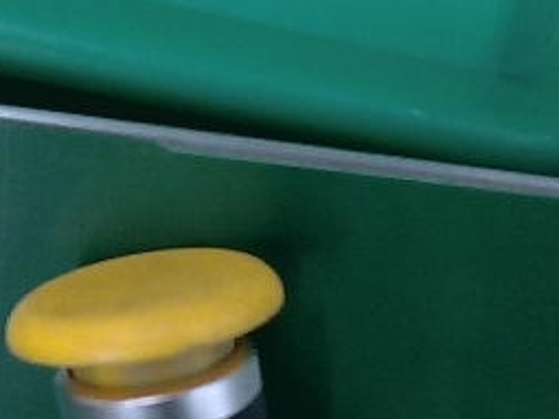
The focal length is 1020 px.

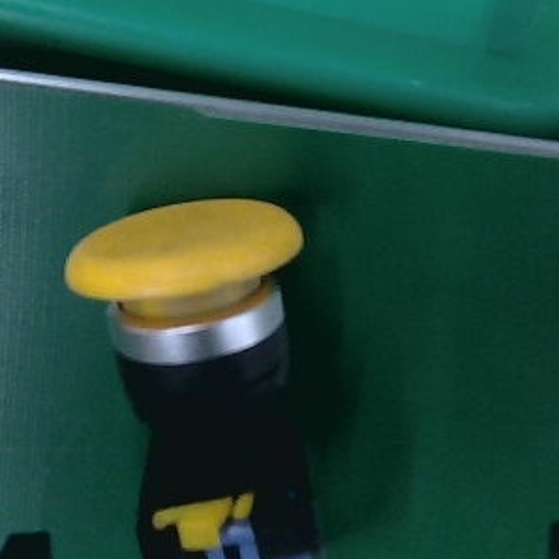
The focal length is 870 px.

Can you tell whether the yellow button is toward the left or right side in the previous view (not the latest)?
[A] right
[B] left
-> B
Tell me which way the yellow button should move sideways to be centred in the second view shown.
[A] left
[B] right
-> B
